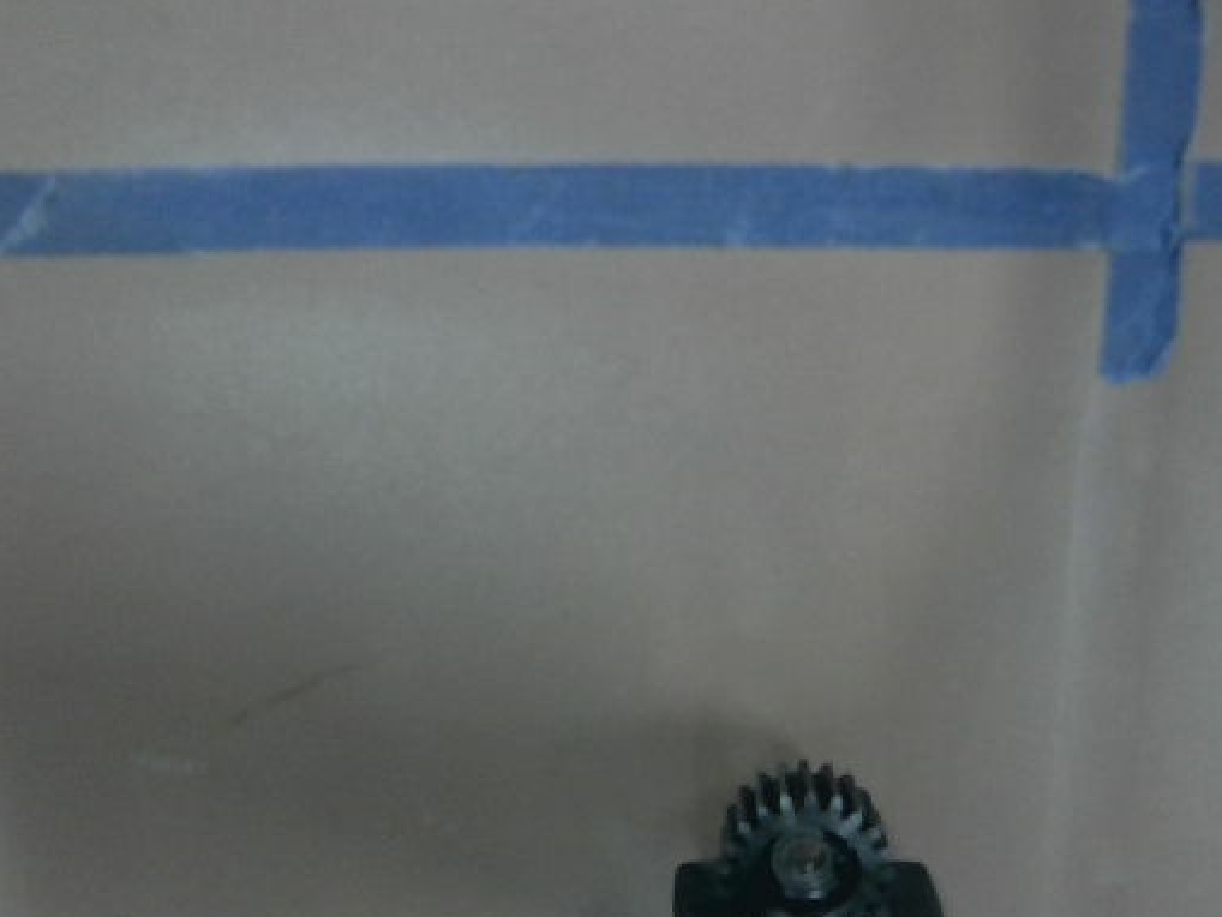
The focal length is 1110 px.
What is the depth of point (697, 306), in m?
0.148
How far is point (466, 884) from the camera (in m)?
0.165
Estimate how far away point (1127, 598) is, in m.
0.160
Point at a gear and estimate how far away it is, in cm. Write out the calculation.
Position in the image: (807, 870)
Edge pixels: (725, 878), (881, 829)
Size in pixels = sqrt((881 - 725)^2 + (878 - 829)^2) = 164 px
True size: about 2.2 cm
Depth = focal length * true size / size in pixels = 1110 * 2.2 / 164 = 14.9 cm
